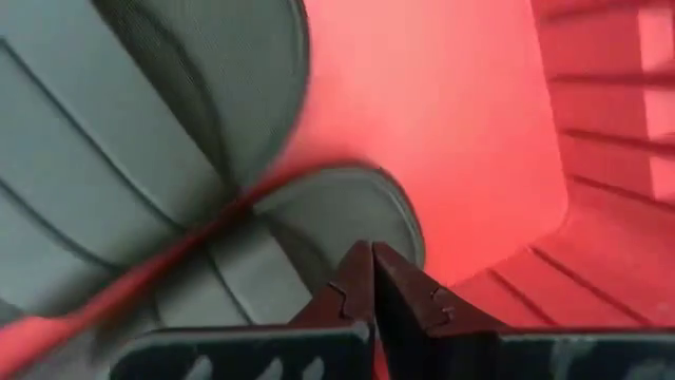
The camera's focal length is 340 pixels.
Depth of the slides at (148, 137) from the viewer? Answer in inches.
4.8
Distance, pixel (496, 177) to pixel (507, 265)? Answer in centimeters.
6.0
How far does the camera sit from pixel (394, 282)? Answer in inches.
3.0
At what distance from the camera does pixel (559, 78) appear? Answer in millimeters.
175
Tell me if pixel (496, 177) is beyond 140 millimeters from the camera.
Yes.
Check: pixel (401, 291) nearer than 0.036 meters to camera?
No.
